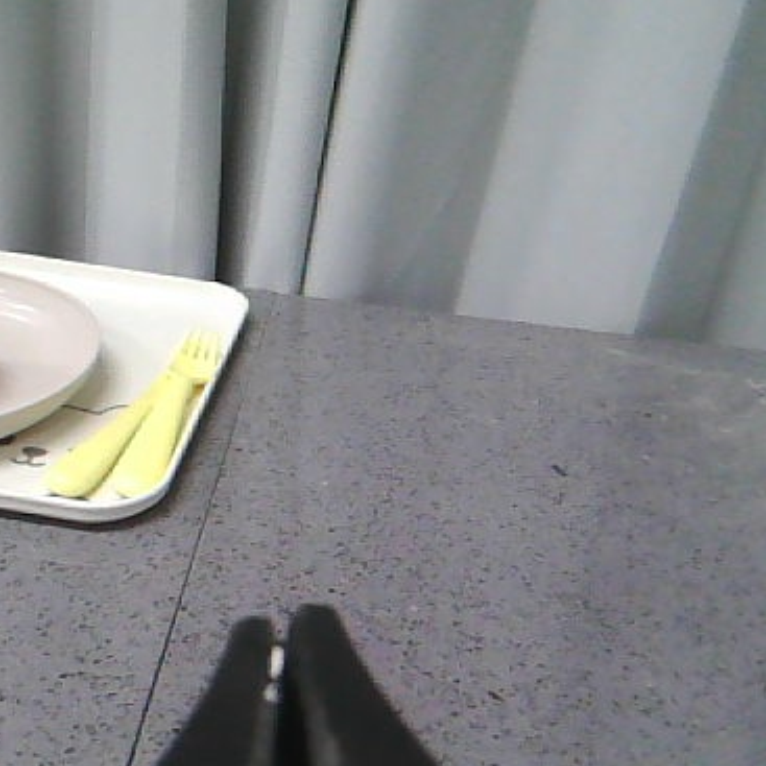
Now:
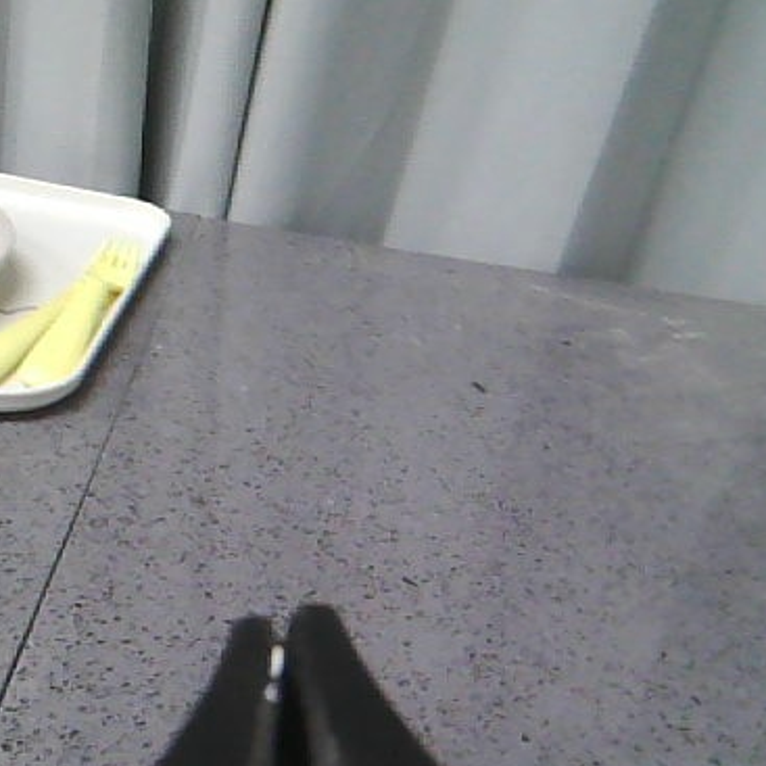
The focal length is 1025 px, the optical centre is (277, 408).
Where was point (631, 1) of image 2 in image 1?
[703, 68]
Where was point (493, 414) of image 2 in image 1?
[574, 500]
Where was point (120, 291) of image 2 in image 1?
[203, 384]
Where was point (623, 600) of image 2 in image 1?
[712, 709]
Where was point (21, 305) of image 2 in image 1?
[111, 404]
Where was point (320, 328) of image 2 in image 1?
[398, 412]
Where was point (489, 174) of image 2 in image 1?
[563, 238]
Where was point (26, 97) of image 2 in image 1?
[107, 185]
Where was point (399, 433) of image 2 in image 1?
[480, 527]
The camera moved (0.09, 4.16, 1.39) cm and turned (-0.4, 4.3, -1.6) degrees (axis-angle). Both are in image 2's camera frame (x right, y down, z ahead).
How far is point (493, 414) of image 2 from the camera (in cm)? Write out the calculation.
Match in image 1: (574, 500)
Lens distortion: small
Without the rotation = (574, 500) rotated by (0.4, -4.3, 1.6) degrees = (490, 498)
Shift in y = 498 - 414 = 84 px
Pixels from centre = 498 - 408 = 90 px
Depth = (focal length * move down - pixels from centre * move ahead) / shift = (1025 * 4.16 - 90 * 1.39) / 84 = (4264 - 125.1) / 84 = 4138.9 / 84 = 49.3 cm
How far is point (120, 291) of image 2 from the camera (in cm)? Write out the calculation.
Match in image 1: (203, 384)
Lens distortion: small
Without the rotation = (203, 384) rotated by (0.4, -4.3, 1.6) degrees = (126, 373)
Shift in y = 373 - 291 = 82 px
Pixels from centre = 373 - 408 = -35 px
Depth = (focal length * move down - pixels from centre * move ahead) / shift = (1025 * 4.16 - (-35) * 1.39) / 82 = (4264 - (-48.65)) / 82 = 4312.65 / 82 = 52.6 cm
